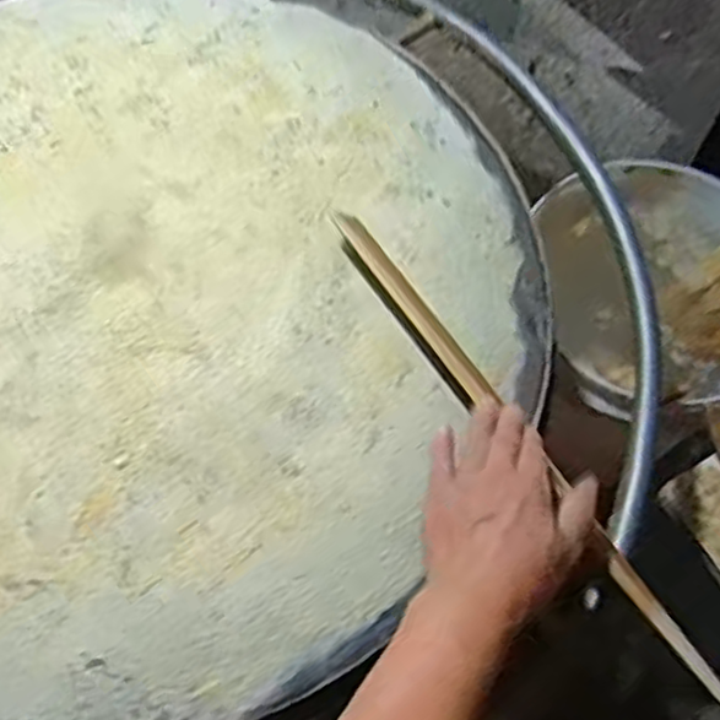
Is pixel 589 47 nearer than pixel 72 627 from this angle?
No

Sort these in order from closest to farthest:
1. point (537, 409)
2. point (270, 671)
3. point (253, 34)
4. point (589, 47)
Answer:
1. point (270, 671)
2. point (537, 409)
3. point (253, 34)
4. point (589, 47)

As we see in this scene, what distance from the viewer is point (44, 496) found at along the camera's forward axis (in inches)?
21.30

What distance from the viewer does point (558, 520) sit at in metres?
0.476

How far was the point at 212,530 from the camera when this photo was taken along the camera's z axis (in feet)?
1.754

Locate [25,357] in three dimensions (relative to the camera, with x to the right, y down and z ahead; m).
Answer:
(-0.239, -0.001, 0.586)

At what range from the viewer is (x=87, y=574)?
0.519 metres

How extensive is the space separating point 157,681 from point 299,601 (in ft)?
0.329

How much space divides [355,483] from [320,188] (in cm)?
24.2

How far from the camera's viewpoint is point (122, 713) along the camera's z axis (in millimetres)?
485

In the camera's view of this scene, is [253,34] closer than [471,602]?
No

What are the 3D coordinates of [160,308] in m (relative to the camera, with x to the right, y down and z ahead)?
(-0.147, -0.037, 0.608)

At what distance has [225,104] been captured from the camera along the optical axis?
0.699 meters

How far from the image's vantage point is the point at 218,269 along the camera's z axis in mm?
623

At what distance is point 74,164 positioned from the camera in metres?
0.662

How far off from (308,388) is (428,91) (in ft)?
0.960

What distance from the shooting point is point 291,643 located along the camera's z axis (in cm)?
50.6

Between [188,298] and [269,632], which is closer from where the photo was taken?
[269,632]

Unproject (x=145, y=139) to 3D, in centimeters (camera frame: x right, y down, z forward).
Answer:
(-17.2, -17.4, 67.5)

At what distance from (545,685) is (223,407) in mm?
546

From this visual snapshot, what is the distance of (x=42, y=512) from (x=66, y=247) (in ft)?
0.677

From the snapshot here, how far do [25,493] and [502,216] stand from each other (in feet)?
1.335

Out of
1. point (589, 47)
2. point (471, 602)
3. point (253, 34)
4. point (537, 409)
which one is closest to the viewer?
point (471, 602)
